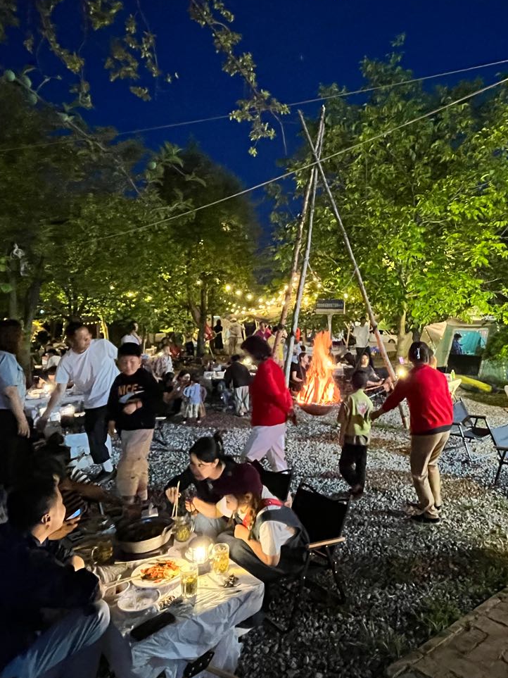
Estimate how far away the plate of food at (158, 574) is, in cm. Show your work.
Endpoints: (130, 576), (186, 565)
Real span ≈ 35.2 cm
Span in pixels = √((186 - 130)² + (576 - 565)²) = 57 px
Focal length ≈ 480 px
Depth = focal length × real span / span in pixels = 480 × 35.2 / 57 = 296.4 cm
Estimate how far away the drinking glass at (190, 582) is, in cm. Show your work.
Endpoints: (190, 562), (188, 598)
Real span ≈ 21.1 cm
Span in pixels = √((190 - 188)² + (598 - 562)²) = 36 px
Depth = focal length × real span / span in pixels = 480 × 21.1 / 36 = 281.3 cm
